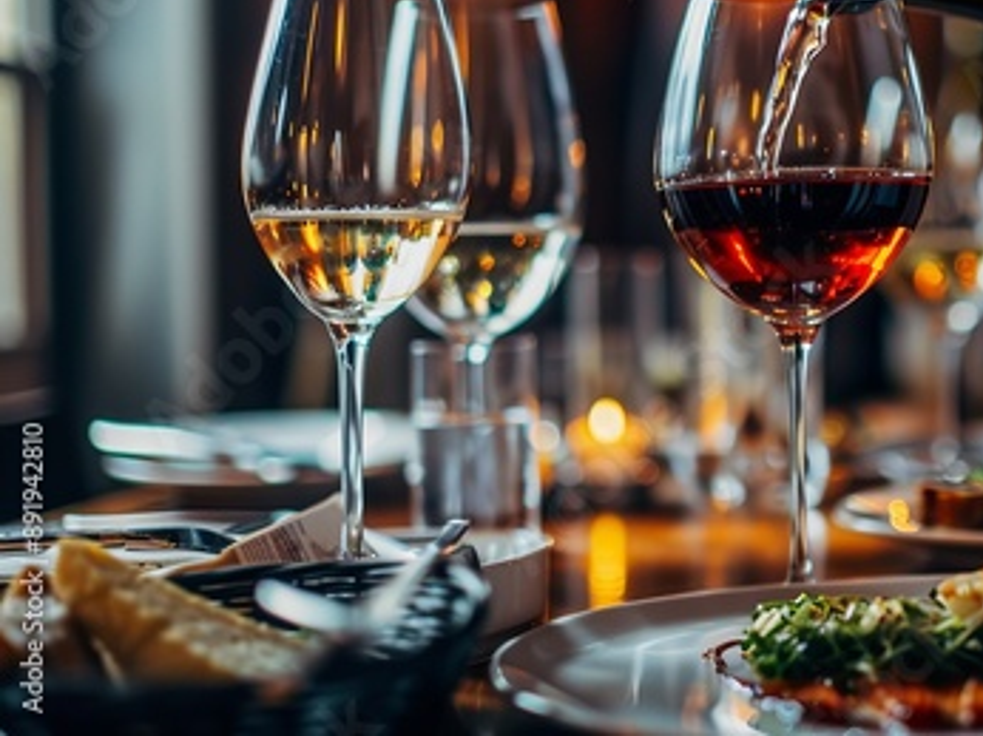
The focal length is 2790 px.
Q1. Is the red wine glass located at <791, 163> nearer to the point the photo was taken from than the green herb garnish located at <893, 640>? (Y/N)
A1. N

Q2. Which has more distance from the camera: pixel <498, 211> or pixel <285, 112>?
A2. Of pixel <285, 112> and pixel <498, 211>, the camera is farther from pixel <498, 211>.

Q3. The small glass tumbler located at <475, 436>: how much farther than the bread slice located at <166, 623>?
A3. Relative to the bread slice located at <166, 623>, the small glass tumbler located at <475, 436> is further back by 45.2 cm.

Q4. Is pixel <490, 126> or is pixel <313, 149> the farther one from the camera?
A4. Looking at pixel <490, 126> and pixel <313, 149>, the one further back is pixel <490, 126>.

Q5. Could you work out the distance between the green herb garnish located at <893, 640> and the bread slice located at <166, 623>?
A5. A straight line from the green herb garnish located at <893, 640> to the bread slice located at <166, 623> would be 24.8 cm long.

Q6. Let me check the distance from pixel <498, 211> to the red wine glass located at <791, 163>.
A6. The segment joining pixel <498, 211> and the red wine glass located at <791, 163> has a length of 30.4 cm.

